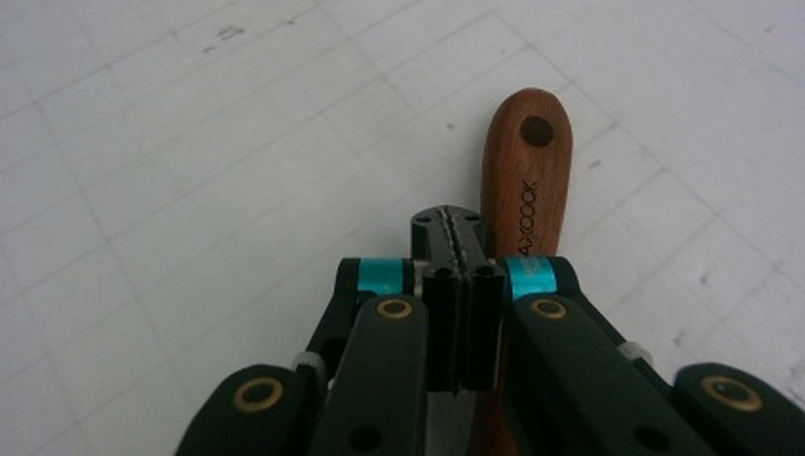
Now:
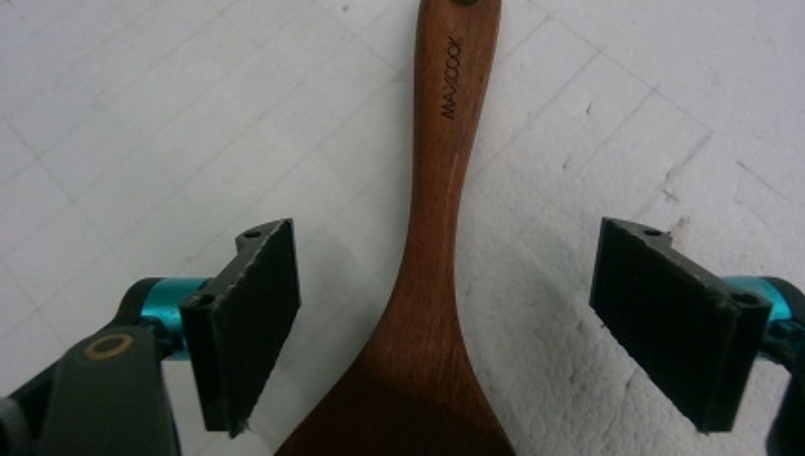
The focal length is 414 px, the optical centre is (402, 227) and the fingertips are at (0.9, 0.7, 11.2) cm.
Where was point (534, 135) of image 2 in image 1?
[644, 301]
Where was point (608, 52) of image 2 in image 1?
[725, 216]
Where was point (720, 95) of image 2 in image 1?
out of view
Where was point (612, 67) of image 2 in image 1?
[730, 236]
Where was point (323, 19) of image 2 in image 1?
[427, 135]
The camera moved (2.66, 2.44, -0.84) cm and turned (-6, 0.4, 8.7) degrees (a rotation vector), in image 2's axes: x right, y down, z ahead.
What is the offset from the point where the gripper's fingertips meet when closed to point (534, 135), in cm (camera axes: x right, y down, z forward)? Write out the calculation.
In image 1: (644, 301)
Lens distortion: small
With the camera's turn undone = (644, 301) rotated by (6, -0.4, -8.7) degrees = (643, 220)
Disparity in x = 643 − 534 = 109 px
Pixels from centre = 643 − 402 = 241 px
Depth = (focal length × move right − pixels from centre × move ahead) / disparity = (414 × 2.66 − 241 × (-0.84)) / 109 = (1101.24 − (-202.44)) / 109 = 1303.68 / 109 = 12.0 cm
Right of the camera = (x − centre x) × depth / focal length = (534 − 402) × 12.0 / 414 = 3.8 cm
Down from the camera = (y − centre y) × depth / focal length = (135 − 227) × 12.0 / 414 = -2.7 cm
Offset = (right, down, depth) − fingertips = (3.8, -2.7, 12.0) − (0.9, 0.7, 11.2) = (2.9, -3.4, 0.8) cm
If I closed now, would that point be between the fingertips? no
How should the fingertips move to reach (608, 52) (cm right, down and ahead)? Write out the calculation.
In image 1: (725, 216)
Lens distortion: small
With the camera's turn undone = (725, 216) rotated by (6, -0.4, -8.7) degrees = (716, 123)
Disparity in x = 716 − 608 = 108 px
Pixels from centre = 716 − 402 = 314 px
Depth = (focal length × move right − pixels from centre × move ahead) / disparity = (414 × 2.66 − 314 × (-0.84)) / 108 = (1101.24 − (-263.76)) / 108 = 1365 / 108 = 12.6 cm
Right of the camera = (x − centre x) × depth / focal length = (608 − 402) × 12.6 / 414 = 6.3 cm
Down from the camera = (y − centre y) × depth / focal length = (52 − 227) × 12.6 / 414 = -5.3 cm
Offset = (right, down, depth) − fingertips = (6.3, -5.3, 12.6) − (0.9, 0.7, 11.2) = (5.4, -6.0, 1.4) cm
If I closed now, would that point be between the fingertips? no
